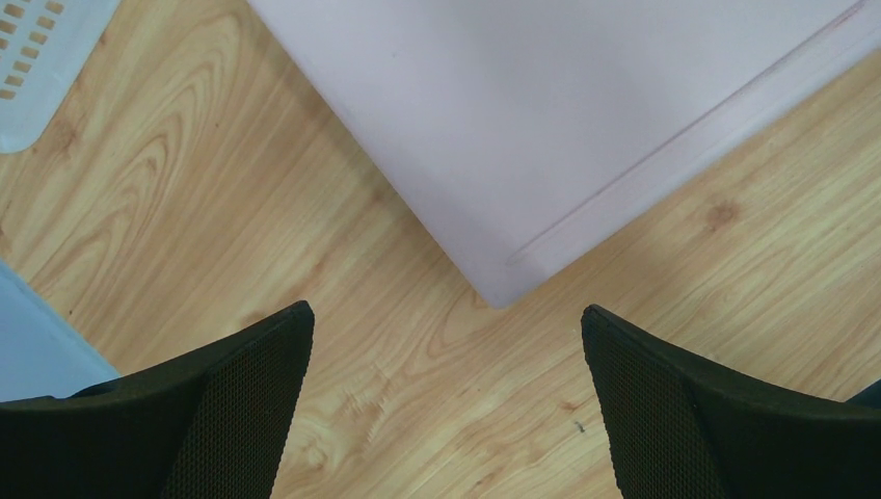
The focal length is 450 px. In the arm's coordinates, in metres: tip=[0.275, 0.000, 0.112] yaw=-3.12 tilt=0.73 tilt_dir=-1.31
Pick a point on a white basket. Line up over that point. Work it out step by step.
White basket: at (50, 28)
Going straight down, the gripper lands at: (487, 257)
Offset right in the image ≈ -0.248 m
Offset up in the image ≈ 0.124 m
Image right, in the arm's axes = (cos(yaw), sin(yaw)) = (cos(-3.12), sin(-3.12)) = (-1.000, -0.022)
Image up, in the arm's axes = (-sin(yaw), cos(yaw)) = (0.022, -1.000)
Move = offset right × image right + offset up × image up = -0.248 × (-1.000, -0.022) + 0.124 × (0.022, -1.000) = (0.251, -0.119) m
New position = tip + move = (0.275, 0.000) + (0.251, -0.119) = (0.526, -0.119) m
Length of the move = √(0.251² + (-0.119)²) = 0.278 m
Lined up before moving (within 0.02 m)? 0.278 ≥ 0.02, so no
